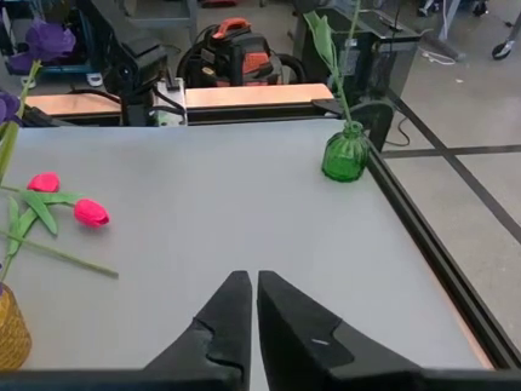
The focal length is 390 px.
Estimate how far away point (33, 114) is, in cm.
62.3
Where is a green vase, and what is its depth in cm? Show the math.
Pixel: (349, 144)
Edges: (339, 181), (353, 121)
Size in the image = sqrt((353 - 339)**2 + (181 - 121)**2) = 62 px
Physical size ~ 9.0 cm
Distance from the camera = focal length * physical size / size in the image = 390 * 9.0 / 62 = 56.6 cm
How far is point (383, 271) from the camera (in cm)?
47.5
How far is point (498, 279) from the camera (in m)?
1.526
